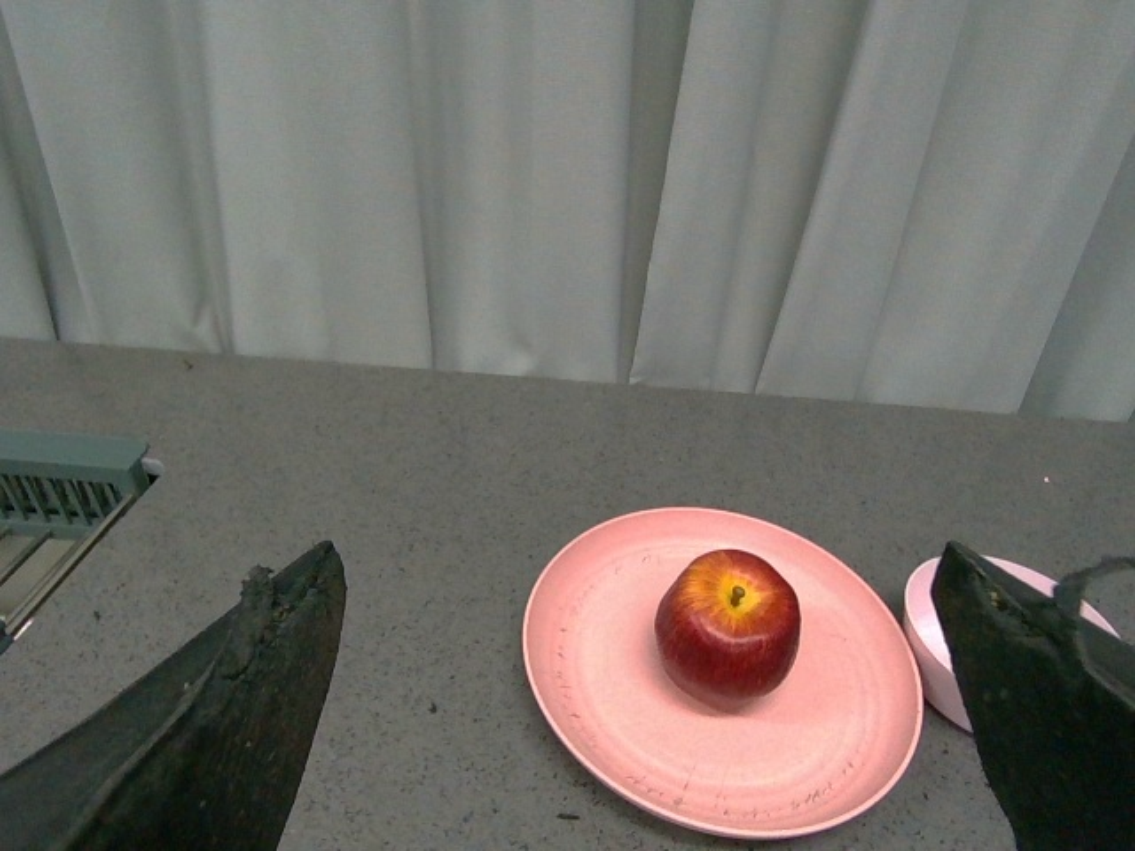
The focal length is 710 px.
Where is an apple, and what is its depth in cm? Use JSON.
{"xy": [727, 621], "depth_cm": 37.1}
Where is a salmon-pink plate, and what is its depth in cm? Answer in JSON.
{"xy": [793, 763], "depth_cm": 37.6}
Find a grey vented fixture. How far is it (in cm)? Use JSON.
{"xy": [68, 486], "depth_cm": 58.9}
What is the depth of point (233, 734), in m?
0.072
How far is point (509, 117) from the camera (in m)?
0.599
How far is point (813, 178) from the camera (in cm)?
61.0
